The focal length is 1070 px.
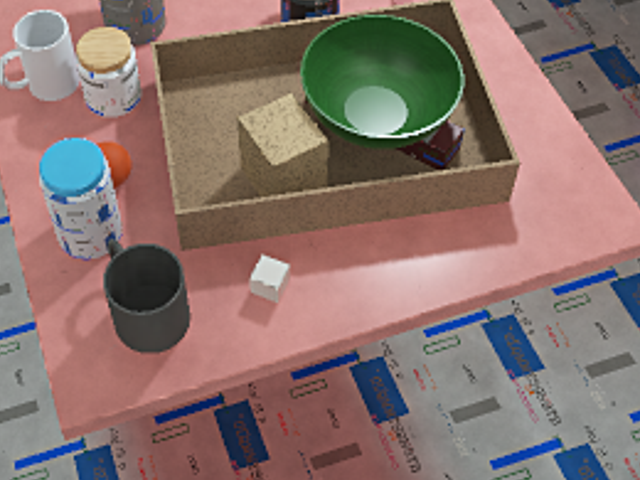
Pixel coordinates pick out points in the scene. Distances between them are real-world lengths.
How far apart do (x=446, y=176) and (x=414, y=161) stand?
0.10 m

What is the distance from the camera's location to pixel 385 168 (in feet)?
4.24

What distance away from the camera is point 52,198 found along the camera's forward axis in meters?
1.12

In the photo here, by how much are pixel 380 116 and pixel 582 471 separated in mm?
869

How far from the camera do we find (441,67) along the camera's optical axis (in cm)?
126.8

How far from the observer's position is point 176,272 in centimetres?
114.8

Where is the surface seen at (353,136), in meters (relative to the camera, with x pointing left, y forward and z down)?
(-0.037, 1.188, -0.114)

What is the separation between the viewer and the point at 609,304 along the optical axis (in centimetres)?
205.2

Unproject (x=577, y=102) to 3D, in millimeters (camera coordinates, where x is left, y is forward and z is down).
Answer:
(-528, 2302, -290)

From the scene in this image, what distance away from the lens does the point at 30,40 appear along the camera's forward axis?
1324mm

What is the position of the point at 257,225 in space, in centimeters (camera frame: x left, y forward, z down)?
(7.0, 121.4, -1.7)

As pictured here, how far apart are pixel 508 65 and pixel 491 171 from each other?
0.756ft

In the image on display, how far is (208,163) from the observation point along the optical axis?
1291 millimetres

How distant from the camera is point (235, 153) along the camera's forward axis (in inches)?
51.17

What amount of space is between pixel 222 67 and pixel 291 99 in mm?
176

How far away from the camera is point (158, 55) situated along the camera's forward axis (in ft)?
4.32
